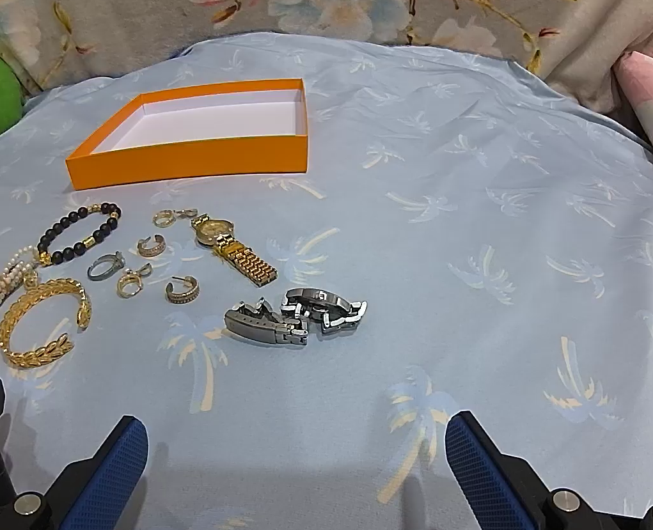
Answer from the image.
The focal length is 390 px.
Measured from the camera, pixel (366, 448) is 135 mm away.
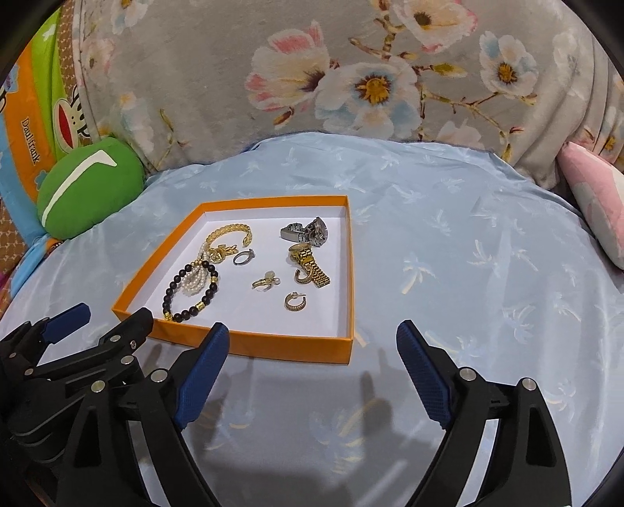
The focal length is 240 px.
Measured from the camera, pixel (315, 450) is 107 mm away.
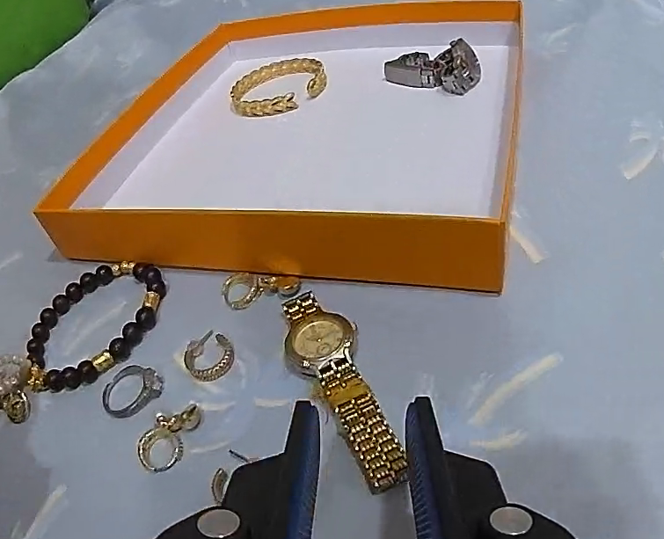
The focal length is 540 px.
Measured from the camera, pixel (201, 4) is 460 mm away.
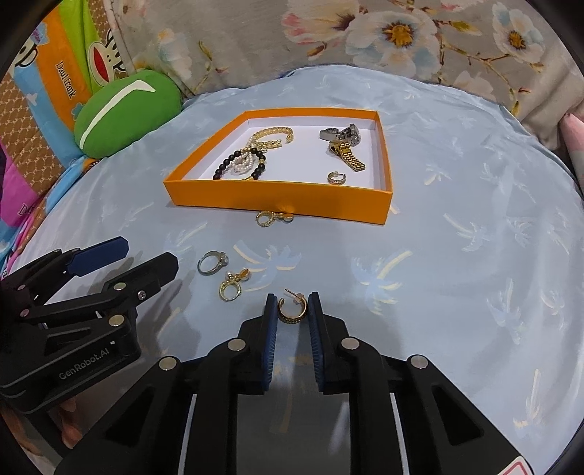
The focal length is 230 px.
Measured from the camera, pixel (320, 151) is 252 mm away.
